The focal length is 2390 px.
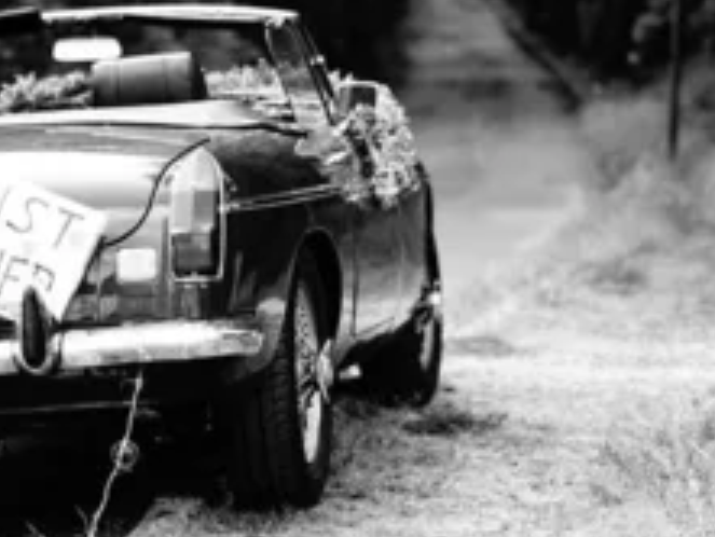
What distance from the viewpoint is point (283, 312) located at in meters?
6.99

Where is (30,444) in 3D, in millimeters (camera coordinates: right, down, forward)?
(-1292, 696, 9485)

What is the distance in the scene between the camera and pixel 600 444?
28.5ft

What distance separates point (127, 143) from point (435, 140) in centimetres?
4572

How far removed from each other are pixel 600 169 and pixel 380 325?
31.9 meters

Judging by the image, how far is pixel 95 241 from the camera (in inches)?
257

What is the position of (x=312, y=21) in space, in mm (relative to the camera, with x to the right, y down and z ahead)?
(-964, -5269, 50805)

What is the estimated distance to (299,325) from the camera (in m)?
7.27

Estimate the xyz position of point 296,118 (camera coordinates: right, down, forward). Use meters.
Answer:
(-0.21, -0.53, 8.34)

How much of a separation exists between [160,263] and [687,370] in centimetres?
658

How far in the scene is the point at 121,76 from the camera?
7.84 metres

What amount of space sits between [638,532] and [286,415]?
1.20 metres

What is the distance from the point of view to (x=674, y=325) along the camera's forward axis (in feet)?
54.2

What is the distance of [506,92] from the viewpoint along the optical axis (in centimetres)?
6464

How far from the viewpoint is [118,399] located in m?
6.53

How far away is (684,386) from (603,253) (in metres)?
9.94

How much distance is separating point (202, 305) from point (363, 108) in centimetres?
286

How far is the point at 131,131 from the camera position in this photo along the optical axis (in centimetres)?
723
